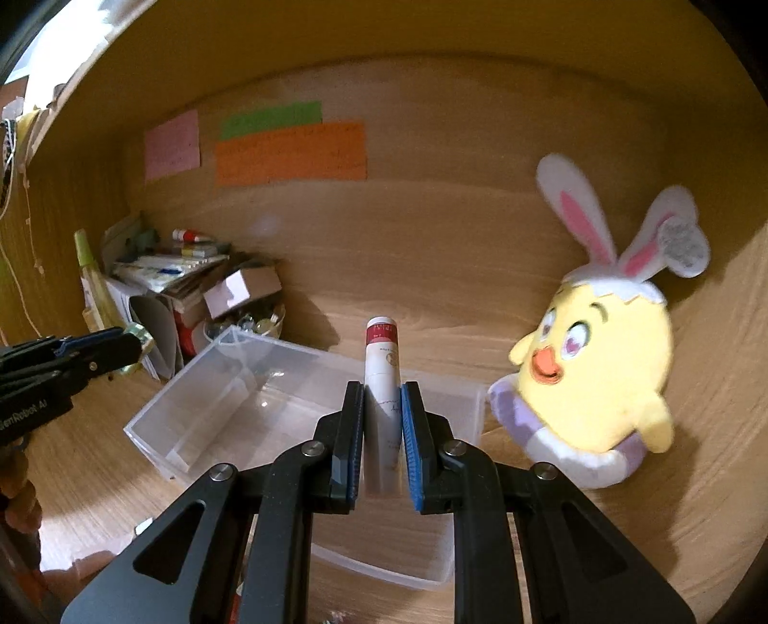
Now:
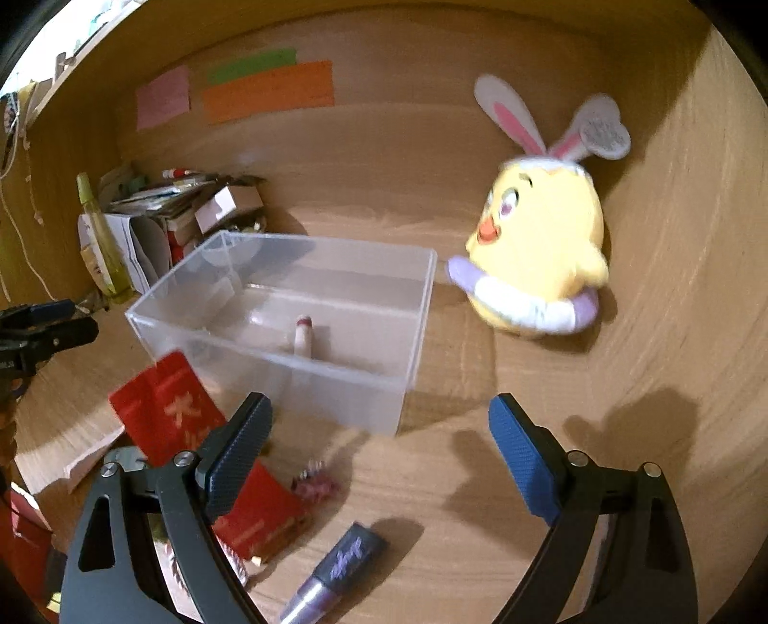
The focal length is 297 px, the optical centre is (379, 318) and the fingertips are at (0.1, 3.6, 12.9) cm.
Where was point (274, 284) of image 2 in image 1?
[293, 391]
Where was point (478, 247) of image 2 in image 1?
[532, 383]
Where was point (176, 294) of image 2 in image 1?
[181, 399]
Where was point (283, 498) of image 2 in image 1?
out of view
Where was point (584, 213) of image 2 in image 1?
[658, 355]
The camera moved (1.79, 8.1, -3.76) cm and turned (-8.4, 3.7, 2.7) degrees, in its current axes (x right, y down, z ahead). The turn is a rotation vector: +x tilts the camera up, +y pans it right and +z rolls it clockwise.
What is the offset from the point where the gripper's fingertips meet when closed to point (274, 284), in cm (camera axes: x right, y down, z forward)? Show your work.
Same point in image 1: (293, 391)
Lens distortion: too large to triangulate
Depth by eye ≈ 34.5 cm
Right of the camera ≈ -12.7 cm
Down from the camera ≈ -4.1 cm
Offset = (right, down, depth) - fingertips = (-12.7, -4.1, 34.5) - (0.1, 3.6, 12.9) = (-12.8, -7.7, 21.6) cm
Between the fingers? no
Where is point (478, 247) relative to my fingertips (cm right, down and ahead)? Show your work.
Same point in image 1: (532, 383)
Lens distortion: too large to triangulate
Depth by eye ≈ 26.5 cm
Right of the camera ≈ 9.5 cm
Down from the camera ≈ -6.8 cm
Offset = (right, down, depth) - fingertips = (9.5, -6.8, 26.5) - (0.1, 3.6, 12.9) = (9.4, -10.4, 13.6) cm
Between the fingers? no
